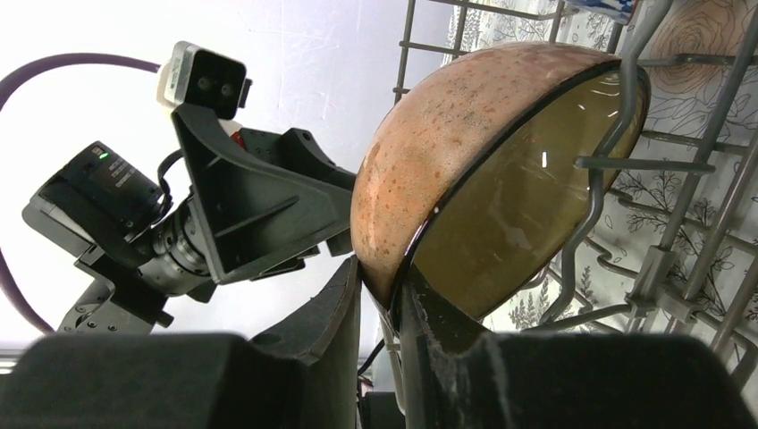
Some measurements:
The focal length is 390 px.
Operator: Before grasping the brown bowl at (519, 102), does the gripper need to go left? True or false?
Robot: false
